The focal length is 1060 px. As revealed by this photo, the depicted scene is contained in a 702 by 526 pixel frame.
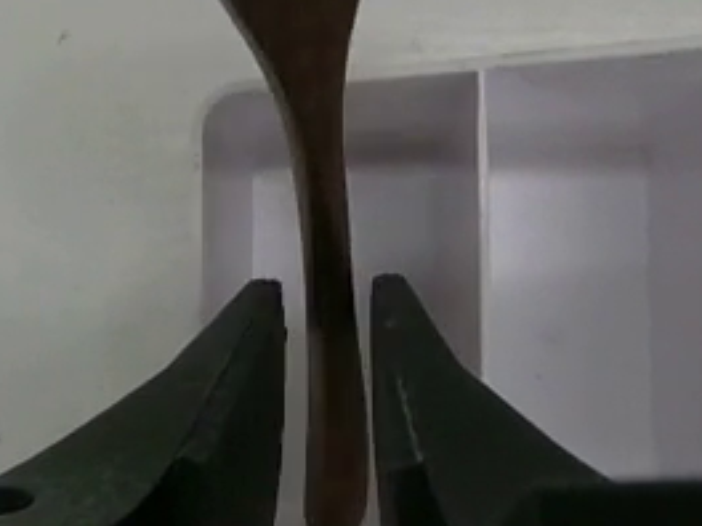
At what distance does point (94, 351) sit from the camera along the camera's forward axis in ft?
0.82

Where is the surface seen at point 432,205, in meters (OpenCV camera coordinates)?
(0.019, -0.014, 0.247)

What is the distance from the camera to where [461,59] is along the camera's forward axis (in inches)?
9.91

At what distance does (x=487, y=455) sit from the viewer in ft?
0.28

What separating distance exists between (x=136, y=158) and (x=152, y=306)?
0.04 meters

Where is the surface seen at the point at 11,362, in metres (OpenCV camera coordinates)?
(-0.080, 0.023, 0.251)

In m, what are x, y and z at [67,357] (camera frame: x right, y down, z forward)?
(-0.067, 0.022, 0.251)

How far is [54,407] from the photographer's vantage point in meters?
0.25

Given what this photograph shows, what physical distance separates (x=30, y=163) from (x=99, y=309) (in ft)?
0.13

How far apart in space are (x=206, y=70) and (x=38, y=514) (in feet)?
0.62

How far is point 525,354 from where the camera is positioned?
0.25m

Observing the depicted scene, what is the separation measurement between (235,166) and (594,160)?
85mm

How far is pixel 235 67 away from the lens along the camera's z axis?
251 mm

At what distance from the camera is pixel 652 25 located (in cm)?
25.1

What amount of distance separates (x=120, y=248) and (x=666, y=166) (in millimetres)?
129

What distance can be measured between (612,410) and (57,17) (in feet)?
0.53

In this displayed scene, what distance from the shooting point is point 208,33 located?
0.25 meters

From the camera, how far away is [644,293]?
248 millimetres
